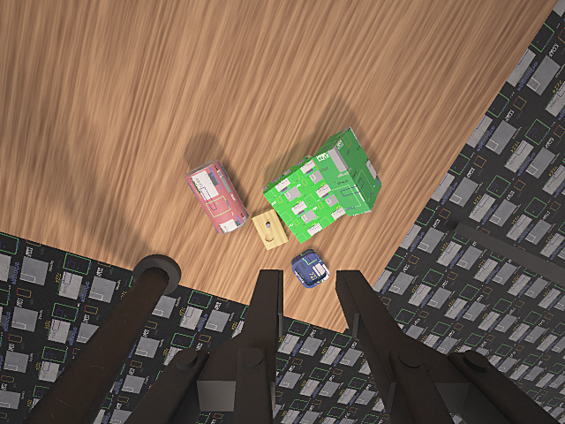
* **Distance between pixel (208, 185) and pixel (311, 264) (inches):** 11.1
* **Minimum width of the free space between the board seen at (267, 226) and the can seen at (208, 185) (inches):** 0.4
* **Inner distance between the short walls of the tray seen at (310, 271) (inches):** 2.6
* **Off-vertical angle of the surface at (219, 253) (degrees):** 90
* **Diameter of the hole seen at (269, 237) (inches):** 0.7
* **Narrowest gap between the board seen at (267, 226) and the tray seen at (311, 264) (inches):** 1.9
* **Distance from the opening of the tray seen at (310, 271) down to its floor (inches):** 0.5
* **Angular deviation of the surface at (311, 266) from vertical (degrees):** 90
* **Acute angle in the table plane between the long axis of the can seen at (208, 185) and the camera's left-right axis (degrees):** 66
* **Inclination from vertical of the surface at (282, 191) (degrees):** 90
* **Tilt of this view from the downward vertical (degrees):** 20
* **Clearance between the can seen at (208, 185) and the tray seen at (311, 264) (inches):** 5.7
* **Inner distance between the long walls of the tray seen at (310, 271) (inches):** 2.0
